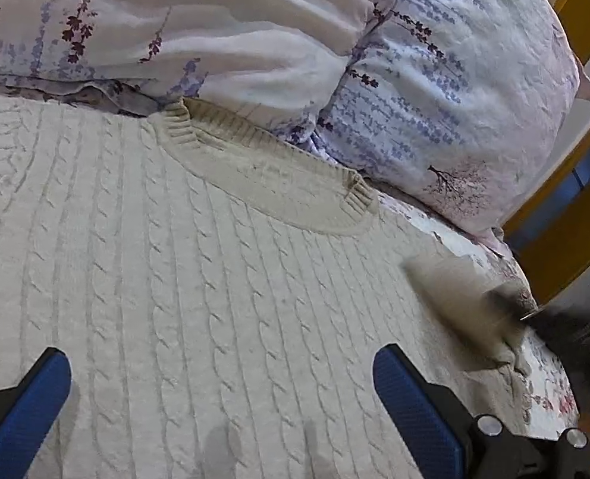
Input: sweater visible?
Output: Yes.
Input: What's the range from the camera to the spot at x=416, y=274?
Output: Approx. 339 millimeters.
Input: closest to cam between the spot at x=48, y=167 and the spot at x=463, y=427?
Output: The spot at x=463, y=427.
